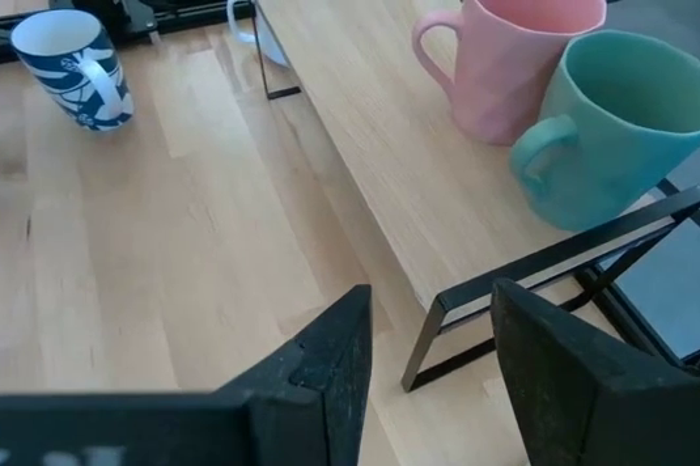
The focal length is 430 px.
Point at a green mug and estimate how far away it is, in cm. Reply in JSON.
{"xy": [633, 110], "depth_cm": 25.8}
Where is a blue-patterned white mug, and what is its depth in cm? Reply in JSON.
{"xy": [62, 43], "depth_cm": 41.9}
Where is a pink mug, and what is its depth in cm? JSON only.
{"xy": [514, 33], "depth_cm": 24.3}
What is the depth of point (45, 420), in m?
0.036
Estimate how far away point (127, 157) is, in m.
0.480
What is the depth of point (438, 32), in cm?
40.0
